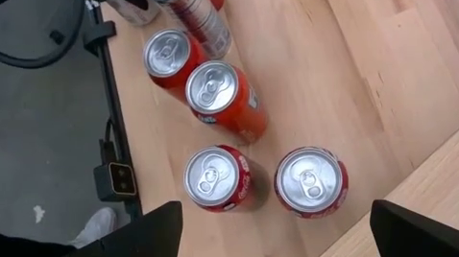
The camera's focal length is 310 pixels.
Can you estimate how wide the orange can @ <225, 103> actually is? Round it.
6 cm

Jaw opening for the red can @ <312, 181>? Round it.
6 cm

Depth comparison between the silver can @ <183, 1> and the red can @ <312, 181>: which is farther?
the silver can

